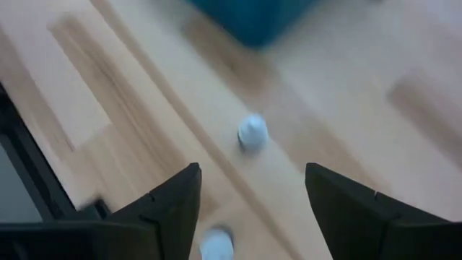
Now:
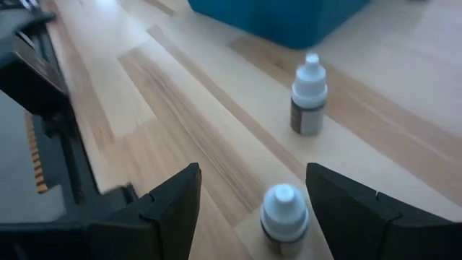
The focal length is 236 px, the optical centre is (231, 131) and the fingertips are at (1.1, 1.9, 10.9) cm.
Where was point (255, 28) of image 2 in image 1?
[211, 9]
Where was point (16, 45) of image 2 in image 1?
out of view
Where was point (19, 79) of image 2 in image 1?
out of view
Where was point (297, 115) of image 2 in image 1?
[243, 133]
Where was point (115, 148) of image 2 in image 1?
[76, 158]
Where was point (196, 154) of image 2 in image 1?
[158, 169]
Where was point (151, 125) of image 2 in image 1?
[108, 133]
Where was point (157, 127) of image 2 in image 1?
[115, 136]
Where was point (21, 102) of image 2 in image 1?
out of view
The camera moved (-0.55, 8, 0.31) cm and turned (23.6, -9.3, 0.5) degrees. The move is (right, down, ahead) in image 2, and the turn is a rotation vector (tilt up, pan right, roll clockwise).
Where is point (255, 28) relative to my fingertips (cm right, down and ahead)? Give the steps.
Match in image 1: (211, 9)
Lens distortion: small
Corrected for the turn = (211, 9) rotated by (-23.6, 9.3, -0.5) degrees = (249, 116)
Parallax in y = 116 - 28 = 88 px
Pixels from centre = 116 - 131 = -15 px
Depth = (focal length * move down - pixels from centre * move ahead) / parallax = (236 * 8 - (-15) * 0.31) / 88 = (1888 - (-4.65)) / 88 = 1892.65 / 88 = 21.5 cm
Right of the camera = (x - centre x) * depth / focal length = (255 - 231) * 21.5 / 236 = 2.2 cm
Down from the camera = (y - centre y) * depth / focal length = (28 - 131) * 21.5 / 236 = -9.4 cm
Offset = (right, down, depth) - fingertips = (2.2, -9.4, 21.5) - (1.1, 1.9, 10.9) = (1.1, -11.3, 10.6) cm
Between the fingers? no
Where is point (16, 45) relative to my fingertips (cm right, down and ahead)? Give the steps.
Match in image 1: out of view, so can't triangulate
Depth ≈ 17.3 cm
Right of the camera ≈ -16.0 cm
Down from the camera ≈ -6.4 cm
Offset = (right, down, depth) - fingertips = (-16.0, -6.4, 17.3) - (1.1, 1.9, 10.9) = (-17.1, -8.3, 6.4) cm
Between the fingers? no
